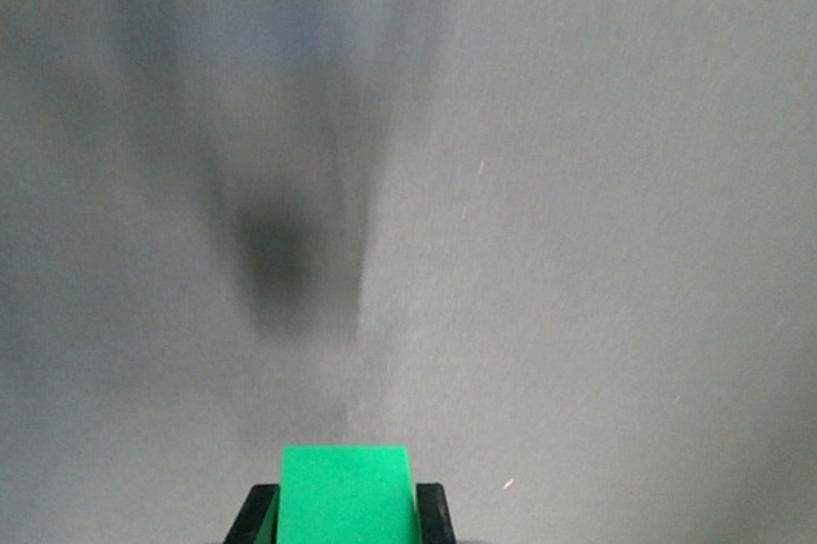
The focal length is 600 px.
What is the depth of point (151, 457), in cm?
24.1
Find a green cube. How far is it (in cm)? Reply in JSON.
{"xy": [348, 526], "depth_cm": 13.9}
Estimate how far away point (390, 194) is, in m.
0.18
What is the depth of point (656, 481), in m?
0.27
